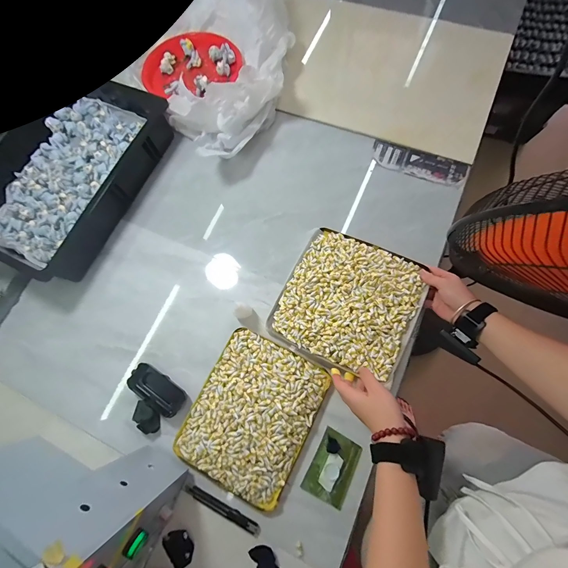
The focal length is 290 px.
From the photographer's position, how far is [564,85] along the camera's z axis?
1.128 meters

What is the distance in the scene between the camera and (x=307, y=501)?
46.8 centimetres

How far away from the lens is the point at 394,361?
474mm

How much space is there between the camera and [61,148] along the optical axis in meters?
0.667

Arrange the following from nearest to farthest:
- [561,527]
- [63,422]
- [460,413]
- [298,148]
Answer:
1. [561,527]
2. [63,422]
3. [298,148]
4. [460,413]

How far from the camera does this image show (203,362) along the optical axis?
1.795 ft

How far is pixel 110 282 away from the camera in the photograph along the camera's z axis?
611 millimetres

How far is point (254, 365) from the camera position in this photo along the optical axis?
512mm

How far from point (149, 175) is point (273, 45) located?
1.324 ft

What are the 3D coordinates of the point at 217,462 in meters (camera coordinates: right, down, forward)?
(-0.111, 0.297, 0.475)

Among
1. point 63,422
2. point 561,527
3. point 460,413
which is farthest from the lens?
point 460,413

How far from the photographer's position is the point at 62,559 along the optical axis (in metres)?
0.244

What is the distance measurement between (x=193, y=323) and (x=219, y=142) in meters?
0.399

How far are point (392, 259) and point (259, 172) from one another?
0.356m

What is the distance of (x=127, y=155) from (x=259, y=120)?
0.294 metres

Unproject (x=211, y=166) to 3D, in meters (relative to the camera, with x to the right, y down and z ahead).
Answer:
(-0.167, -0.273, 0.663)

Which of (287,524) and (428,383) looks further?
(428,383)

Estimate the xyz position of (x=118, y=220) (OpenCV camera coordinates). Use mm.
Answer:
(-368, -142, 637)

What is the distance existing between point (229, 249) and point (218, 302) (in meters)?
0.117

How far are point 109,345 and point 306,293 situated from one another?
409 millimetres

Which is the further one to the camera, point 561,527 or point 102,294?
point 102,294

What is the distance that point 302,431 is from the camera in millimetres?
483

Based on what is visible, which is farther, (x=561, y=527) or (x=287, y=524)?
(x=287, y=524)
